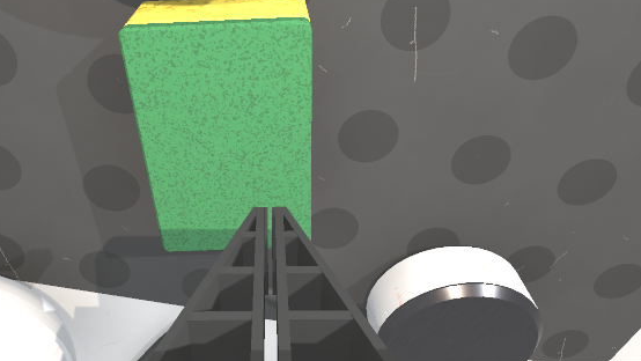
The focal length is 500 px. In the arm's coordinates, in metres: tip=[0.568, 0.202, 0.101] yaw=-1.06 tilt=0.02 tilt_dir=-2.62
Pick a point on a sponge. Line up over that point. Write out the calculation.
Sponge: pixel (221, 112)
Going straight down, the gripper lands at: (268, 105)
Gap right in the image ~ -0.017 m
Gap up in the image ~ -0.003 m
Image right, in the arm's axes = (cos(yaw), sin(yaw)) = (cos(-1.06), sin(-1.06)) = (0.489, -0.872)
Image up, in the arm's axes = (-sin(yaw), cos(yaw)) = (0.872, 0.489)
Move = gap right * image right + gap up * image up = -0.017 * (0.489, -0.872) + (-0.003) * (0.872, 0.489) = (-0.011, 0.013) m
New position = tip + move = (0.568, 0.202) + (-0.011, 0.013) = (0.557, 0.215) m
Distance to move = sqrt((-0.011)**2 + 0.013**2) = 0.017 m
Lined up before the move (within 0.02 m)? 0.017 < 0.02, so yes
